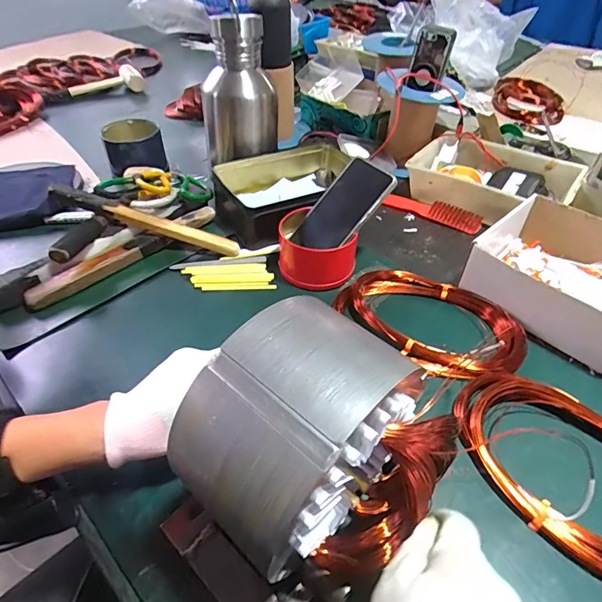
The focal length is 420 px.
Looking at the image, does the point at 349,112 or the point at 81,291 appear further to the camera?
the point at 349,112

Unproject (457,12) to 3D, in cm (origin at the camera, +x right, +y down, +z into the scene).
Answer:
(42.6, -78.4, 115.6)

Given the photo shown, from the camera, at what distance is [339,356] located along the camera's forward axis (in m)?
0.237

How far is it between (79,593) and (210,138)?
67.8 centimetres

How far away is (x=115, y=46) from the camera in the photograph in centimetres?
136.4

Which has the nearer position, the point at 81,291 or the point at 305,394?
the point at 305,394

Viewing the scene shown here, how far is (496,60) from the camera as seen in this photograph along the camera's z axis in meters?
1.111

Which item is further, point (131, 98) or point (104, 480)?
point (131, 98)

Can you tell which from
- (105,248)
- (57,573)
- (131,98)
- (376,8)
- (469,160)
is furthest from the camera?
(376,8)

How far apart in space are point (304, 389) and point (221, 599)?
0.184 metres

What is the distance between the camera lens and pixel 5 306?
52.2 centimetres

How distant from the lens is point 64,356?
0.508 metres

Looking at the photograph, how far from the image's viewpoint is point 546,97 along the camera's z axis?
3.523ft

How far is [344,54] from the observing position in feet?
3.183

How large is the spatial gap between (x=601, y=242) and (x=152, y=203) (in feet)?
2.082

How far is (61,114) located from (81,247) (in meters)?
0.675

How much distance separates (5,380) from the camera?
48.3cm

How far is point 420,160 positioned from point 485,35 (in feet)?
2.024

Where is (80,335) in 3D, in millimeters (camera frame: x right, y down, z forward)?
(-270, 42, 520)

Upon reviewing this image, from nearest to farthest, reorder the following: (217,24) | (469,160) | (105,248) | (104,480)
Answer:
(104,480)
(105,248)
(217,24)
(469,160)

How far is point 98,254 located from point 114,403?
0.286m

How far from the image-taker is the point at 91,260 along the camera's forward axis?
55.7 cm

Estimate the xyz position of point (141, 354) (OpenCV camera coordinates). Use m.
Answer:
(-0.202, 0.068, 0.540)
